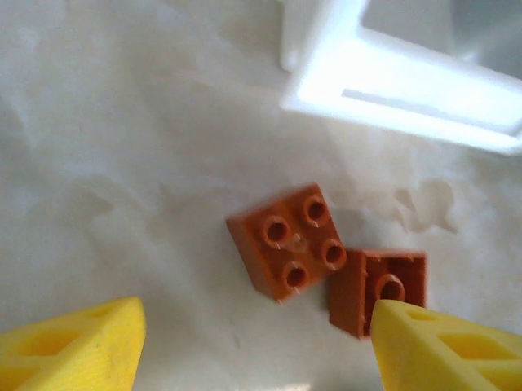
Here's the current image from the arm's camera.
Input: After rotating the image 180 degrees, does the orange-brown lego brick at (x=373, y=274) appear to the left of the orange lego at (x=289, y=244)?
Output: yes
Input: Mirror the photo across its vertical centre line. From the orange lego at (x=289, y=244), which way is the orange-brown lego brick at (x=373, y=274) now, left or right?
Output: left
